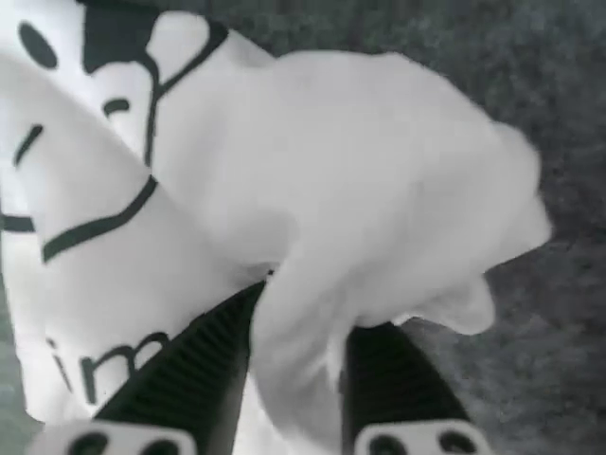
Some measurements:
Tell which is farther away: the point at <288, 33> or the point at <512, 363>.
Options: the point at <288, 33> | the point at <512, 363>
the point at <512, 363>
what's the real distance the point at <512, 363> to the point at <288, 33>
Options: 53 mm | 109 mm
109 mm
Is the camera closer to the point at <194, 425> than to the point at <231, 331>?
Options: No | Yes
Yes
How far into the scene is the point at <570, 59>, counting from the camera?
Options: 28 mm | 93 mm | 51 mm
93 mm
